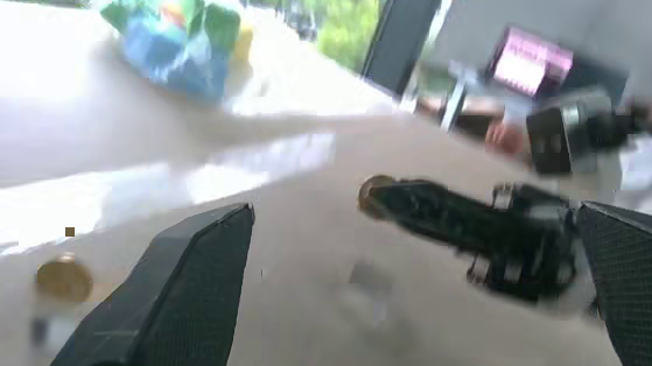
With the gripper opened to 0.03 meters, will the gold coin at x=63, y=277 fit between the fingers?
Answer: Yes.
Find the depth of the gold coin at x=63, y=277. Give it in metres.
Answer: 0.166 meters.
